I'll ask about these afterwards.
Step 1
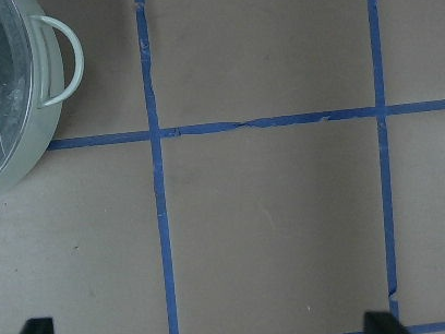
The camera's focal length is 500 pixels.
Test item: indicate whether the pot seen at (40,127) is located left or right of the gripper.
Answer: Left.
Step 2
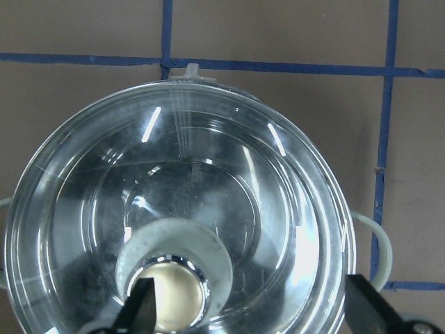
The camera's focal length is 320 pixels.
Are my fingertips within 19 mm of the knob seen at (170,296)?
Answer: No.
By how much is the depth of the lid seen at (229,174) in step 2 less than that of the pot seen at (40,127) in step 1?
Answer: 111 mm.
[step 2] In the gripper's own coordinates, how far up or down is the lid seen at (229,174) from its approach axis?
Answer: Up by 37 mm.
